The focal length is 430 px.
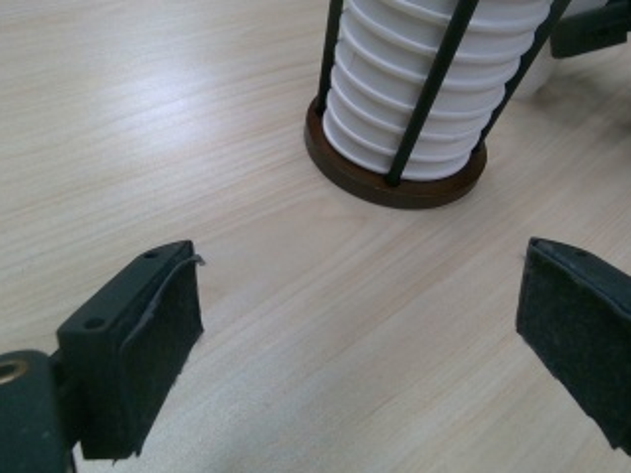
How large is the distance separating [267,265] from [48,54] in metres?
0.208

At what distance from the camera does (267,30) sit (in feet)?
1.070

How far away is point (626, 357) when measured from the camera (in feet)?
0.223

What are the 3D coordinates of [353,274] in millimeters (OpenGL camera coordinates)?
(17, -17, -194)

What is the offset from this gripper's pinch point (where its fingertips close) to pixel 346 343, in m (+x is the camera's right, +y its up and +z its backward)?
(0.002, -0.036, -0.059)

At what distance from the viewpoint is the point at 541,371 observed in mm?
177

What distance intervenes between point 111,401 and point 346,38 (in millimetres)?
177

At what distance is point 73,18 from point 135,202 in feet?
0.604

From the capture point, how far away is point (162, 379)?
80mm

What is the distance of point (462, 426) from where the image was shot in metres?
0.158

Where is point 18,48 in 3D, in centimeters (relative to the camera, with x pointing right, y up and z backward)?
(-18.6, 11.8, -26.6)

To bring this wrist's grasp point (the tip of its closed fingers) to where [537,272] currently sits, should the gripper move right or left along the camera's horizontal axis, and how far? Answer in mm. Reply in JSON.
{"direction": "right", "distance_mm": 38}

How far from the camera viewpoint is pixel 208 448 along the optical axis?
0.142 m

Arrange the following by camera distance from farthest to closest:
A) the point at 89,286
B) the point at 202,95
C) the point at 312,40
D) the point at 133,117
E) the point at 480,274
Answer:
the point at 312,40 → the point at 202,95 → the point at 133,117 → the point at 480,274 → the point at 89,286

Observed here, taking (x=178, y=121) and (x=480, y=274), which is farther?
(x=178, y=121)

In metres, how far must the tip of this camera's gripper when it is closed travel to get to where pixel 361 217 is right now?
0.106

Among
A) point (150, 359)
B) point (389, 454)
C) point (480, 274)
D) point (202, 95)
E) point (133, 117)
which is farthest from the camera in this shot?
point (202, 95)

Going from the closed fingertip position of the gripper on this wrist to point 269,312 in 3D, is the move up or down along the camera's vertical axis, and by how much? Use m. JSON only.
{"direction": "down", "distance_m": 0.024}

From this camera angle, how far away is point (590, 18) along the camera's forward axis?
25.8 centimetres

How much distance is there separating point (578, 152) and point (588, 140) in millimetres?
20

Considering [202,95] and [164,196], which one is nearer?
[164,196]

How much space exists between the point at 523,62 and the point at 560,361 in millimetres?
166

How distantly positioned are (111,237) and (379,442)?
0.456ft

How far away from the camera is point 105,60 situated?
0.271m

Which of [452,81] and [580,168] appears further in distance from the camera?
[580,168]

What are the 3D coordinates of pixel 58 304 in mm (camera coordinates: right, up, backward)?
(-100, -26, -166)

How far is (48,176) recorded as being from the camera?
0.205 m
